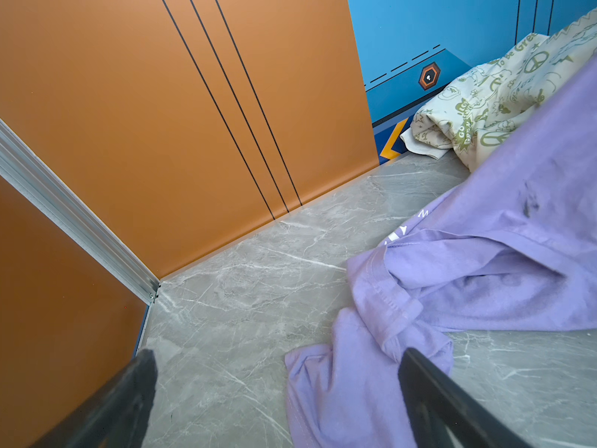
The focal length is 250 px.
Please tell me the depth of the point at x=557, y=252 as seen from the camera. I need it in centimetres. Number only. 26.2
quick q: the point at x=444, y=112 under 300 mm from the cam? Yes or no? no
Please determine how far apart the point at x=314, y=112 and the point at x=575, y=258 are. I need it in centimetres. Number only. 41.3
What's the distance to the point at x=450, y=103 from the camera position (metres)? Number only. 0.478
